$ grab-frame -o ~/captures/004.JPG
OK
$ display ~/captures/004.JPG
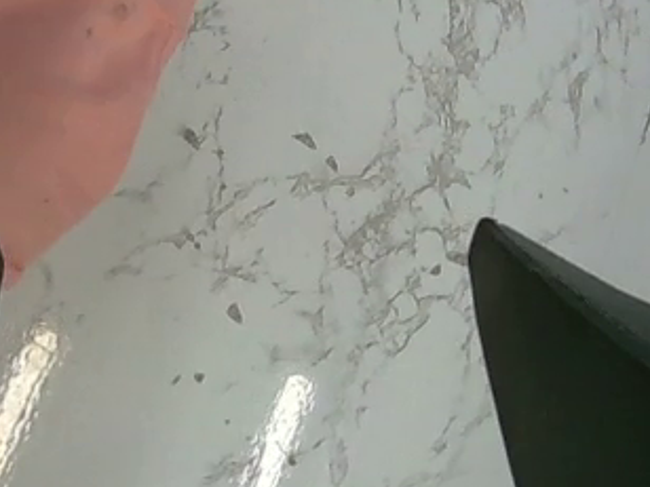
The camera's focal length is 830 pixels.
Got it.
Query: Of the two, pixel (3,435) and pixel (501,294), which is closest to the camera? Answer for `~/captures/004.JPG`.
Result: Pixel (501,294).
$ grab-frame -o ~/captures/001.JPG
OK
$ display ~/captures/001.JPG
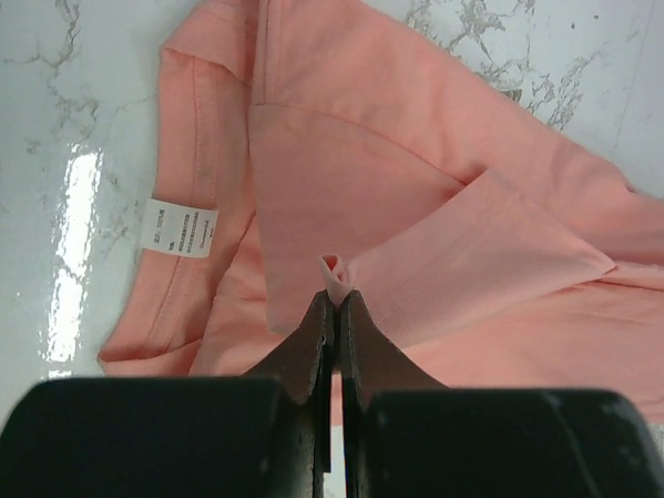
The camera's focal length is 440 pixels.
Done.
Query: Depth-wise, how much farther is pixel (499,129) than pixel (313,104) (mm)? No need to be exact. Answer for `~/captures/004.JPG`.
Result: About 76 mm.
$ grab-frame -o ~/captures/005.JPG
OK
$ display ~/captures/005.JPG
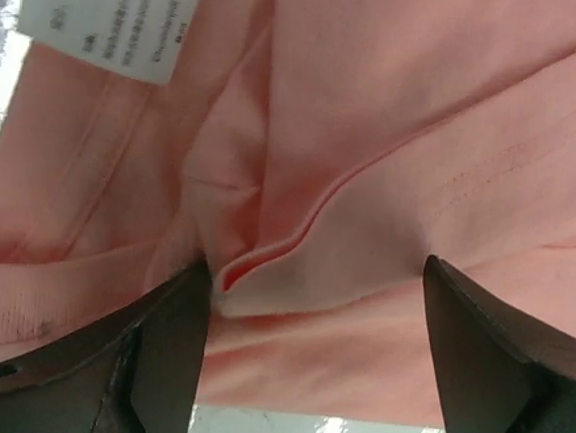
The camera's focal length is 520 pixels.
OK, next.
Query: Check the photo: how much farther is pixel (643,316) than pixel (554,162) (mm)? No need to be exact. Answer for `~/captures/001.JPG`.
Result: About 64 mm.
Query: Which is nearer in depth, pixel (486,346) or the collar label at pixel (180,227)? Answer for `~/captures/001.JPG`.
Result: The collar label at pixel (180,227).
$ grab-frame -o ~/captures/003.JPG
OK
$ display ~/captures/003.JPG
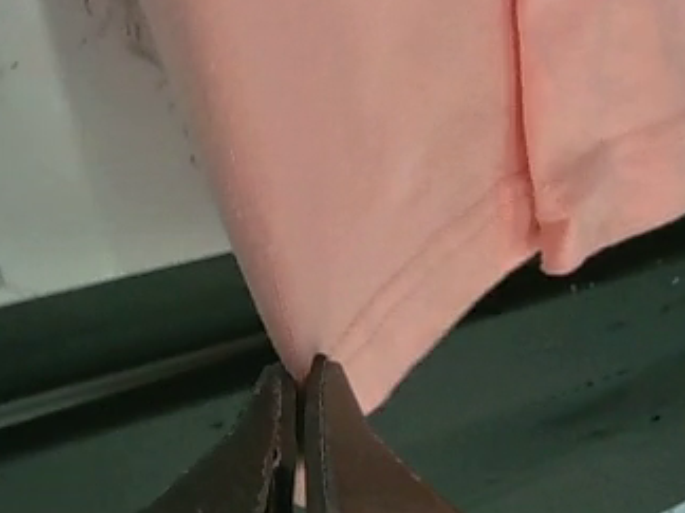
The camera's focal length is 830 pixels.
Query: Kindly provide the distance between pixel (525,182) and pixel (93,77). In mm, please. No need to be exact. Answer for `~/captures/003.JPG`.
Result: About 104 mm.
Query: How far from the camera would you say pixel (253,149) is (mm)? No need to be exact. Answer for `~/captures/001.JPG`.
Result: About 220 mm.
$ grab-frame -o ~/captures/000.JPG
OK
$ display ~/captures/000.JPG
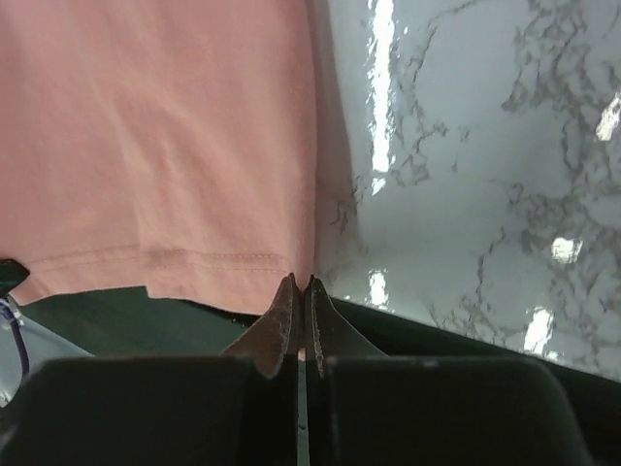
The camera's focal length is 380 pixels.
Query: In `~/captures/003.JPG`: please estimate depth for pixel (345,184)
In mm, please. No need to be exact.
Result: About 171 mm.
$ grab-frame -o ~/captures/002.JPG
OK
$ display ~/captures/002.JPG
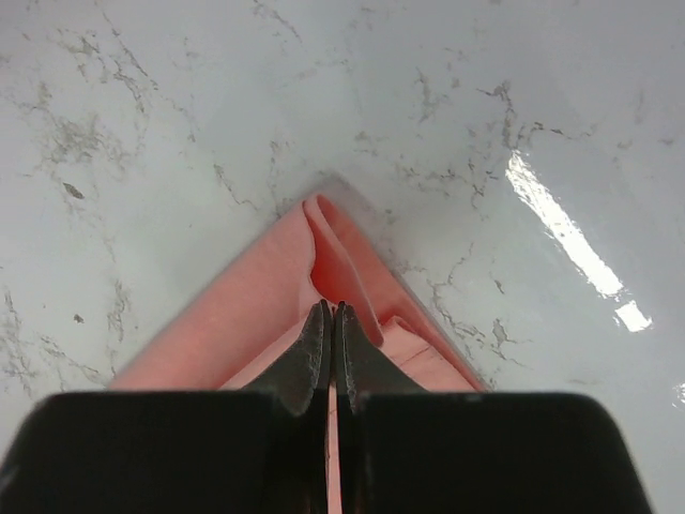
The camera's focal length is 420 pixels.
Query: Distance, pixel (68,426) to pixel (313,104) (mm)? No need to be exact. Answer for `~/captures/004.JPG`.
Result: About 189 mm.
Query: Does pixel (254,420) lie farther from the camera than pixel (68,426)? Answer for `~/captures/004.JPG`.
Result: Yes.
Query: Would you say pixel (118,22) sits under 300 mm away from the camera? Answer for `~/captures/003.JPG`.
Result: Yes.
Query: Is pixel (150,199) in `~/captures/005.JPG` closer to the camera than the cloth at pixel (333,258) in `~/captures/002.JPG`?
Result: Yes.
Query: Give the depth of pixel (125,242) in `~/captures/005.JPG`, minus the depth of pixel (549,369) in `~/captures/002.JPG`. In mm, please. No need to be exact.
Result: -35 mm.
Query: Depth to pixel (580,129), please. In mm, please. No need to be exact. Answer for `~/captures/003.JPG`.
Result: About 203 mm.
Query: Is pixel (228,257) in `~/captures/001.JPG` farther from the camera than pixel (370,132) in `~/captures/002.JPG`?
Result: Yes.
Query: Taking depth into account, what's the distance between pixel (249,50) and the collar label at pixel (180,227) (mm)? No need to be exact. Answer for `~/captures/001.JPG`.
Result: About 94 mm.
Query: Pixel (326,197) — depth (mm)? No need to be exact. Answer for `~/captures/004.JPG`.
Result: About 420 mm.
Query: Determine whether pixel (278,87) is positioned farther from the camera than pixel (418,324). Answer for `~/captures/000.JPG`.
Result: No.
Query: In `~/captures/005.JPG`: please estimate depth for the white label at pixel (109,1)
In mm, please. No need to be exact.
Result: About 125 mm.
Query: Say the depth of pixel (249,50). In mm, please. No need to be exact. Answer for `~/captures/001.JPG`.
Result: About 212 mm.
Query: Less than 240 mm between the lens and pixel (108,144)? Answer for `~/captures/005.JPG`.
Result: Yes.
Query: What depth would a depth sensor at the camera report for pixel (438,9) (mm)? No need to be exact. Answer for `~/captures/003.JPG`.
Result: About 177 mm.
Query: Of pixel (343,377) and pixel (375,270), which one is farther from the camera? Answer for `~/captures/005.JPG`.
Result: Pixel (343,377).
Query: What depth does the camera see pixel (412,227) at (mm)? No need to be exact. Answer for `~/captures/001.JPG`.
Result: About 236 mm.
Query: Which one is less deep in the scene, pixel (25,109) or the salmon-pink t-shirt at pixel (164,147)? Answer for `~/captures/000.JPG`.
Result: The salmon-pink t-shirt at pixel (164,147).
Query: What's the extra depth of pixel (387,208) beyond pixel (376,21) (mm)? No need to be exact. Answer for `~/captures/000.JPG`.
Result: About 26 mm.
